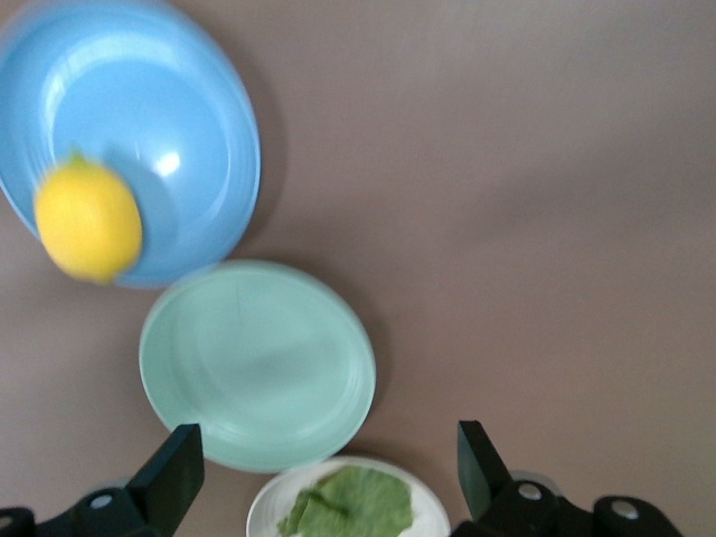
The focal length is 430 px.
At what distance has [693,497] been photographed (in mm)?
404

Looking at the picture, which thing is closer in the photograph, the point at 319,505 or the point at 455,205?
the point at 455,205

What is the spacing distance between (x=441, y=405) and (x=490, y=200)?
18.5cm

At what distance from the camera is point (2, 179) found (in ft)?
1.032

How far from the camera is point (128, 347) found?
15.03 inches

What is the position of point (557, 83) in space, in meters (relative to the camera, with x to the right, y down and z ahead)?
(0.137, -0.130, 0.299)

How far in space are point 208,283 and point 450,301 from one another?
0.639ft

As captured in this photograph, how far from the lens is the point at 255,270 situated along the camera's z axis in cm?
33.5

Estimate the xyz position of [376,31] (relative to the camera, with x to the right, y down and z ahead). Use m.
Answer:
(0.011, -0.163, 0.294)

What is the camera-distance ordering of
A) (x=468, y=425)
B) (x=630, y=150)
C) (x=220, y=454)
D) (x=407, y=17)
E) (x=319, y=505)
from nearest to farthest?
1. (x=468, y=425)
2. (x=407, y=17)
3. (x=630, y=150)
4. (x=220, y=454)
5. (x=319, y=505)

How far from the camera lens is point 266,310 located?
0.355 m

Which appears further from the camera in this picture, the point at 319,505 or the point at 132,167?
the point at 319,505

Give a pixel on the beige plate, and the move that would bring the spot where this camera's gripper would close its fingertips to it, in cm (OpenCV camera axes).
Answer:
(262, 518), offset (-8.5, 18.1, 25.3)

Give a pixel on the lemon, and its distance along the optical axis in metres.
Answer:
(86, 222), 0.289 metres

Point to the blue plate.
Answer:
(129, 134)

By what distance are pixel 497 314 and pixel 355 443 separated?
178mm

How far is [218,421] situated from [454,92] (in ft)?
1.104

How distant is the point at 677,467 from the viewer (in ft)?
1.295

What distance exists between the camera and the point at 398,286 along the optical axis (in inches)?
13.88

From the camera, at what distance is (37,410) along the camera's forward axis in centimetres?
40.9
